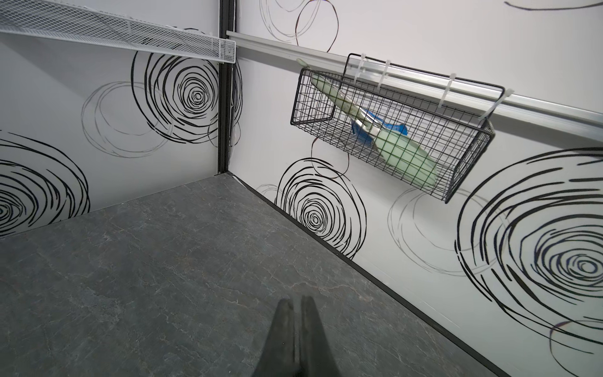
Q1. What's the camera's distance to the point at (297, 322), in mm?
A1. 404

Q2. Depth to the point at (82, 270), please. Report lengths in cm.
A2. 40.0

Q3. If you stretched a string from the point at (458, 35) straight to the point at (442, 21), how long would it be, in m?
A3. 0.035

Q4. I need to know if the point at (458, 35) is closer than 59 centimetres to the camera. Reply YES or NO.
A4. YES

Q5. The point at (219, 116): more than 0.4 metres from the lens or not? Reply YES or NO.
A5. YES

